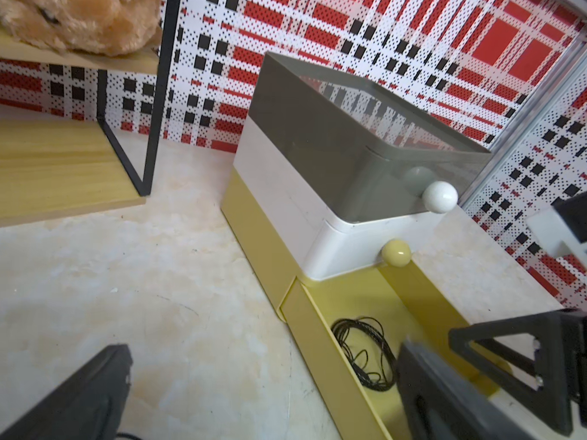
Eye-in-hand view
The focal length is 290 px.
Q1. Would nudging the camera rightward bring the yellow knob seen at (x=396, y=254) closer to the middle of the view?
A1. yes

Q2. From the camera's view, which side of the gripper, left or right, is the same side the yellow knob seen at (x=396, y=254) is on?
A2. right

